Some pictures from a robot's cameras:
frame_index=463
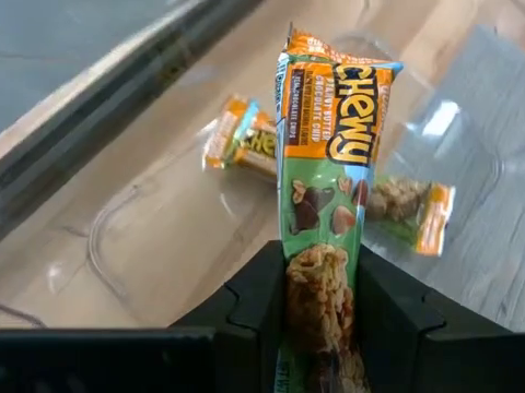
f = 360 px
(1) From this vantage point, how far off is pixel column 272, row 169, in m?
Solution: approx. 0.189 m
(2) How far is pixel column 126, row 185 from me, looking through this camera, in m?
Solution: approx. 0.193 m
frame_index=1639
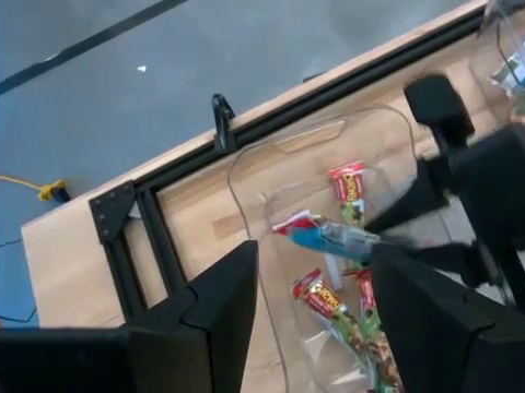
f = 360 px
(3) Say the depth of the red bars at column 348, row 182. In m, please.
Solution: approx. 0.385 m
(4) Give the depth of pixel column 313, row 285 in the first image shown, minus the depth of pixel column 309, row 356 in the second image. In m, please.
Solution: -0.278 m
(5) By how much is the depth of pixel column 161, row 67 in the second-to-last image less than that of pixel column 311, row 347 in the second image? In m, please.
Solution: 0.147 m
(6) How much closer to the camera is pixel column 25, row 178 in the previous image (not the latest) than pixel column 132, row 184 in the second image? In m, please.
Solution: 0.256 m
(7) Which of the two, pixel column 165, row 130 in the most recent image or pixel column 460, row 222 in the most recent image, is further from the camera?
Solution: pixel column 165, row 130 in the most recent image
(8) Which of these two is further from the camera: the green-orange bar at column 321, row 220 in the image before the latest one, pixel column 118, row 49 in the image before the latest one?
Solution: pixel column 118, row 49 in the image before the latest one
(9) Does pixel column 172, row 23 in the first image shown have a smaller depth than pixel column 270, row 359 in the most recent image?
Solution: yes
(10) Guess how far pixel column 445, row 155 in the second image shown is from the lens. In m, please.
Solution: approx. 0.217 m
